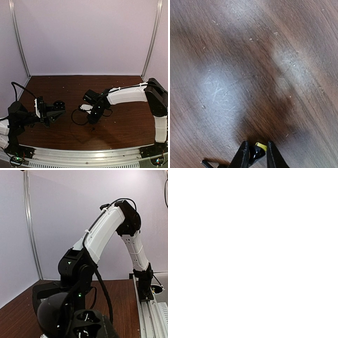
| Euclidean distance the spot at (81, 203) to the open charging case at (86, 326) | 78.8 centimeters. |
| Euclidean the spot at (58, 223)–the spot at (112, 218) | 59.4 centimeters. |
| range delta the spot at (55, 248) minus the spot at (134, 214) | 54.0 centimeters. |
| the spot at (58, 223) or the open charging case at (86, 326) farther away | The spot at (58, 223). |
| foreground pick, the spot at (112, 218) vs the spot at (73, 195) | The spot at (112, 218). |
